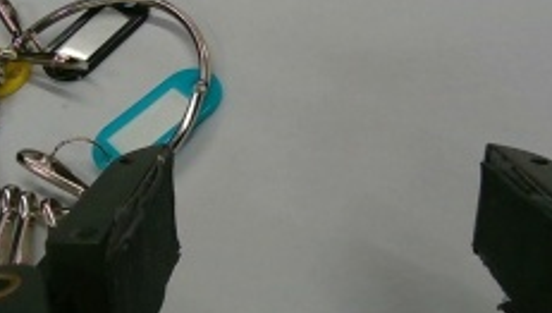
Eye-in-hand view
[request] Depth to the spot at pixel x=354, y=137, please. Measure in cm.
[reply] About 15.8 cm
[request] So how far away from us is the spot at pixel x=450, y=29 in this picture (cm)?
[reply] About 17.2 cm
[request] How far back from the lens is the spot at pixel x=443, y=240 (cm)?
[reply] About 13.7 cm
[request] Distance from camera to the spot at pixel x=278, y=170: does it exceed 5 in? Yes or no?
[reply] Yes
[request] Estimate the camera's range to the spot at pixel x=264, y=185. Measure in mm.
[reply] About 155 mm
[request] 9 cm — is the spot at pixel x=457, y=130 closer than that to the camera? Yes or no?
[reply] No
